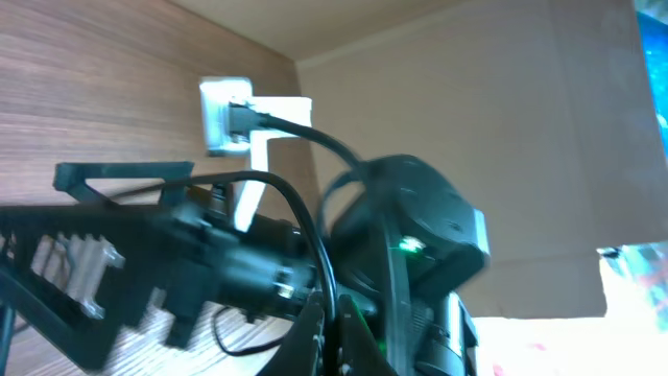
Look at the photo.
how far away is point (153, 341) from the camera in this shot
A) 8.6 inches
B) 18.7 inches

B) 18.7 inches

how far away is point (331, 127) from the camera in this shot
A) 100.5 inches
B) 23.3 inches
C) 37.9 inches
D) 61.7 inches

C) 37.9 inches

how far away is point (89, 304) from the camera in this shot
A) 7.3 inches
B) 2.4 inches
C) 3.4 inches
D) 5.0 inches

D) 5.0 inches

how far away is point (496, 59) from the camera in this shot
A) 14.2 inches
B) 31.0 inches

B) 31.0 inches

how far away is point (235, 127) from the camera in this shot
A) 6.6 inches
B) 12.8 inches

A) 6.6 inches

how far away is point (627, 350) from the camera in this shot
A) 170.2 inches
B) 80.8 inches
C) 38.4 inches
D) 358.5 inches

B) 80.8 inches

